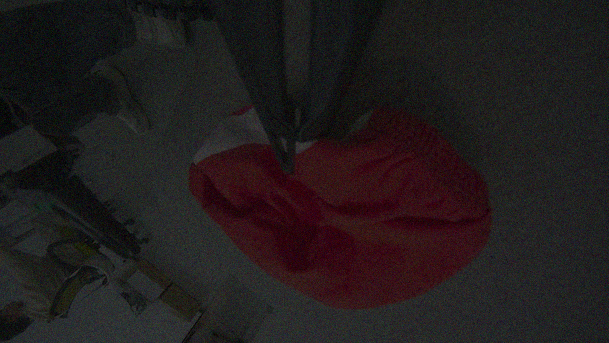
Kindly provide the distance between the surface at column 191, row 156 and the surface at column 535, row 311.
15.3 inches
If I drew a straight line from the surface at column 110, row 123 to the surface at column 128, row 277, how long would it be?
108.0 inches
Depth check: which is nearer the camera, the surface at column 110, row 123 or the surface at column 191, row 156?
the surface at column 191, row 156
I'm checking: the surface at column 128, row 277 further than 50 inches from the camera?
yes
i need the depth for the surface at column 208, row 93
9.1 inches
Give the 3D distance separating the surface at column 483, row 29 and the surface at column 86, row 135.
76.7 inches
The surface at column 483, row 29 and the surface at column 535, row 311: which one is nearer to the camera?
the surface at column 483, row 29
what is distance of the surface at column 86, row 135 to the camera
54.8 inches
